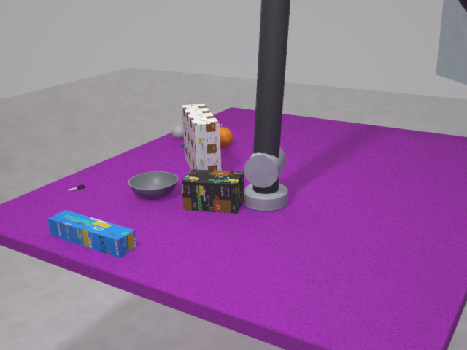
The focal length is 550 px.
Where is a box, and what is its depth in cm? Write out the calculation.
Position in the image: (93, 233)
Opposite edges: (87, 247), (96, 219)
Size in the image = √((96 − 87)² + (247 − 219)²) = 29 px
True size ≈ 5.8 cm
Distance = focal length × true size / size in the image = 550 × 5.8 / 29 = 110.0 cm
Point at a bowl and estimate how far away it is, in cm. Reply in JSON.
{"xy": [153, 183], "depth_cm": 133.1}
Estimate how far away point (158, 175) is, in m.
1.335
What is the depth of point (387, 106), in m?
5.095
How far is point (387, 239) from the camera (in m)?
1.062
